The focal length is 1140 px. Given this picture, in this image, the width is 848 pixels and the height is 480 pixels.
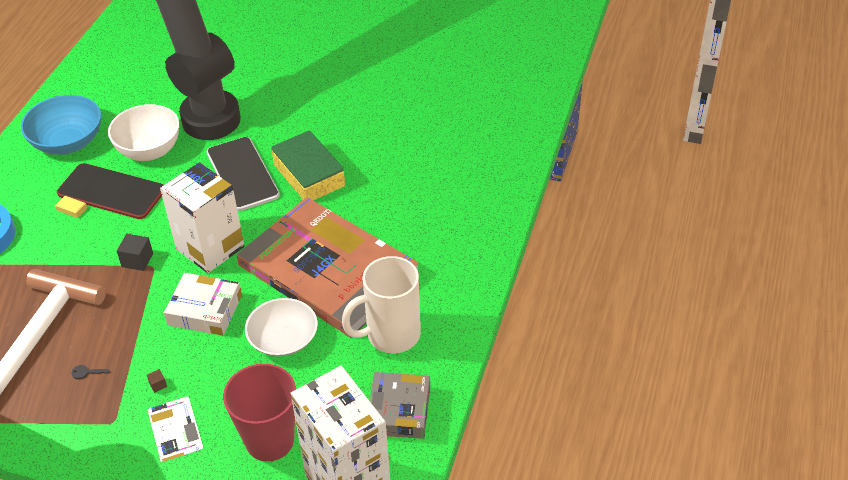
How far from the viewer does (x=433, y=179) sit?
1.75 metres

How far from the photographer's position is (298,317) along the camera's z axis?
5.124 feet

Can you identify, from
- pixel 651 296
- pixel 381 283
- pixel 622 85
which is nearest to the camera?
pixel 381 283

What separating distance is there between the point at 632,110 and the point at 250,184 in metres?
1.80

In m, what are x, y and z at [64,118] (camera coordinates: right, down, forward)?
(-0.583, -0.197, 1.852)

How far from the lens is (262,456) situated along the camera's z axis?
4.608 ft

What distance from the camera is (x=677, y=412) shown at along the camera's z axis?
2.58 m

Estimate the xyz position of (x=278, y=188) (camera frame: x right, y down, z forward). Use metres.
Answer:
(-0.223, -0.079, 1.747)

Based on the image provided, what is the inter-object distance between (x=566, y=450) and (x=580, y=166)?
3.006 ft

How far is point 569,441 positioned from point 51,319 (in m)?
1.32

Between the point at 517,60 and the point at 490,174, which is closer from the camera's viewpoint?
the point at 490,174

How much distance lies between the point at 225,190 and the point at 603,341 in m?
1.38

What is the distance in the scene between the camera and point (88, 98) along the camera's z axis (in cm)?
183.6

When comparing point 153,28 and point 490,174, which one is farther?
point 153,28

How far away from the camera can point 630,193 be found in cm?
305.9

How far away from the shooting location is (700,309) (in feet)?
9.12

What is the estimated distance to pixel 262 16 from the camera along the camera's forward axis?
2.05m

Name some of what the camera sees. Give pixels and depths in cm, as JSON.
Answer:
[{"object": "cup", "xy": [261, 403], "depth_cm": 143.0}, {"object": "hammer", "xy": [45, 315], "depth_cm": 155.4}]
